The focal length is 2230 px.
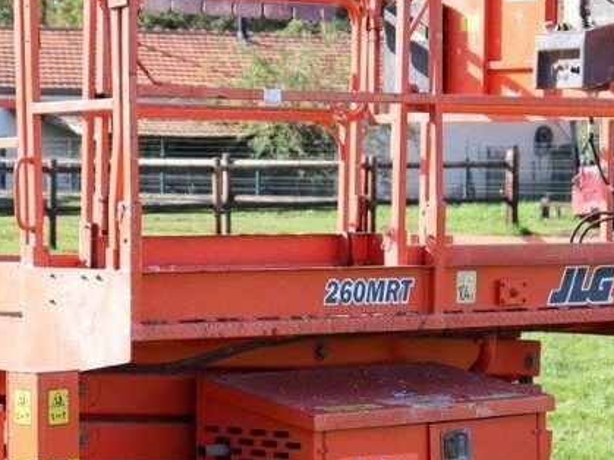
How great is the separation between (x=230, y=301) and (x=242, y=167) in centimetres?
2323

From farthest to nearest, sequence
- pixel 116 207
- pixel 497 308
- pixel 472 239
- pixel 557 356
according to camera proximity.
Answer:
pixel 557 356 → pixel 472 239 → pixel 497 308 → pixel 116 207

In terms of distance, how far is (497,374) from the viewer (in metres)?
9.53

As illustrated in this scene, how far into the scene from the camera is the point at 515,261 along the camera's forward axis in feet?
29.0

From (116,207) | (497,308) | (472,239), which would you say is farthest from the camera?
(472,239)

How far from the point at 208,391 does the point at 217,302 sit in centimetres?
69

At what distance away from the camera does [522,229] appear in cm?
3269

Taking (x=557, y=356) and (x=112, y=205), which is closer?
(x=112, y=205)

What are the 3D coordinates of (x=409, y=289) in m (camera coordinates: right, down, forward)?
(0.39, 0.22, 8.45)

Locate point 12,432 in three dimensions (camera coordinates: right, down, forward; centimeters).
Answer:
(-98, 68, 740)

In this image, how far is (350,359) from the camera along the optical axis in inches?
350

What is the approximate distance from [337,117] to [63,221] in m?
22.6

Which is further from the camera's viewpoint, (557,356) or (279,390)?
(557,356)

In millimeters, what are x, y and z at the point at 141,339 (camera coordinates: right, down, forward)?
(-553, 364, 7445)

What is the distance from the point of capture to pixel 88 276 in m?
7.53

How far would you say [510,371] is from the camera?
9.56 metres

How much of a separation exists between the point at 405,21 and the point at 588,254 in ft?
4.52

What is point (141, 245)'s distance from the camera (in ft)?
25.5

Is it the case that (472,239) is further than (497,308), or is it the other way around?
(472,239)

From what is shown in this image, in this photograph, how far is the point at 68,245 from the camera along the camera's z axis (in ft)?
94.5

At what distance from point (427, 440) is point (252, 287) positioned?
1.00 m

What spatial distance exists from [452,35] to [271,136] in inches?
1491

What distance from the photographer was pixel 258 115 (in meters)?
9.05
